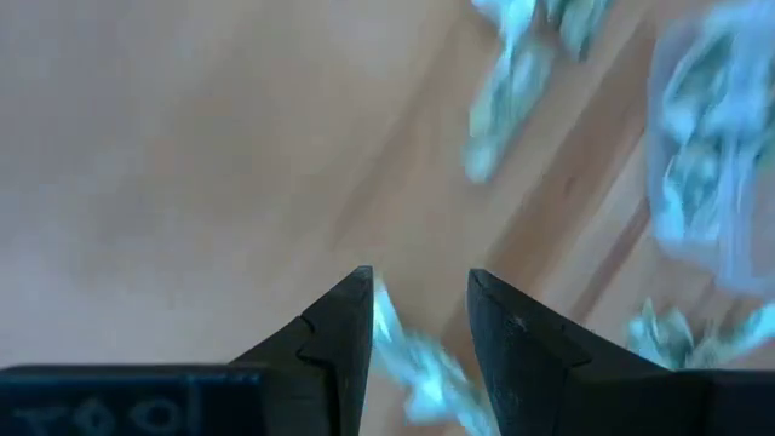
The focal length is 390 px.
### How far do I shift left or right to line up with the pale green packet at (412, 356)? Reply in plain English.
Should be 1 mm left.

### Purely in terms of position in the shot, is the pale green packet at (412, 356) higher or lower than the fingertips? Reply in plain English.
In the shot, the pale green packet at (412, 356) appears lower than the fingertips.

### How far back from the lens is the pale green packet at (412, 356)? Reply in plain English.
It's about 166 mm away.

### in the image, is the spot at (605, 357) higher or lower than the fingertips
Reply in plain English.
In the image, the spot at (605, 357) appears lower than the fingertips.

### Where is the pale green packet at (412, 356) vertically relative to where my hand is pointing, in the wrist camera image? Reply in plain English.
Looks like 55 mm down.

